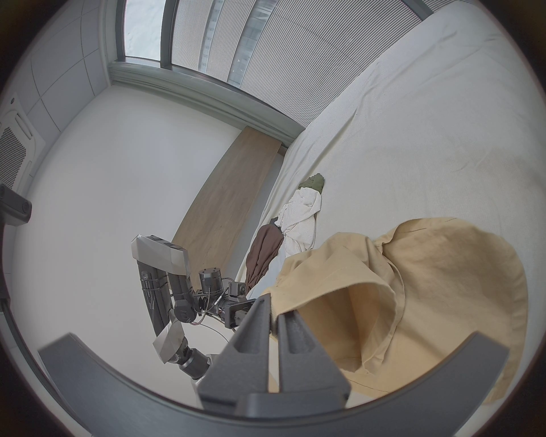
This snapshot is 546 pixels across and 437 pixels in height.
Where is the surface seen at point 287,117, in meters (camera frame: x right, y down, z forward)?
(0.127, -0.868, 1.105)

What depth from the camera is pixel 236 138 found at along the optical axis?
3.931 feet

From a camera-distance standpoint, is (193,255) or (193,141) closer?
(193,255)

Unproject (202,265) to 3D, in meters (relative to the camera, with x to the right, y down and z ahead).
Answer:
(-0.450, 0.298, 0.865)

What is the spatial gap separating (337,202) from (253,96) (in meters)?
1.347

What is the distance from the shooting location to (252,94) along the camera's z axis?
3.567 feet

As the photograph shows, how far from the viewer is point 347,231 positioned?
0.996ft

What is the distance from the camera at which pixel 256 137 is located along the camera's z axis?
1.270 meters

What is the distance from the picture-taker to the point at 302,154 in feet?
2.788

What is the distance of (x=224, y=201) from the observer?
102.4 cm

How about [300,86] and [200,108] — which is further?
[200,108]

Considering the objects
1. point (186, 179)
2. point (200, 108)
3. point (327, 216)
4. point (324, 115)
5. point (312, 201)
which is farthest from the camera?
point (200, 108)

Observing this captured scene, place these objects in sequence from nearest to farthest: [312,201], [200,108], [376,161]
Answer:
[376,161], [312,201], [200,108]

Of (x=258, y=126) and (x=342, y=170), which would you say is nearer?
(x=342, y=170)

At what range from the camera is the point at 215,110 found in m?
1.154

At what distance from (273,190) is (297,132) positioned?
61.7 centimetres

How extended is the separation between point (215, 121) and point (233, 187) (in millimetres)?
800

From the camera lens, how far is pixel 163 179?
36.86 inches

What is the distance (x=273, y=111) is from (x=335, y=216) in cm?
116.9

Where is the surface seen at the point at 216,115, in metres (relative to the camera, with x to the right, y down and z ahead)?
(-0.554, -1.029, 1.216)

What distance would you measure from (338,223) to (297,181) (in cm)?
41.2

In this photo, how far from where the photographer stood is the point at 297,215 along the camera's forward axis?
0.470 meters

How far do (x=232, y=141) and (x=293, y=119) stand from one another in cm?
60.7
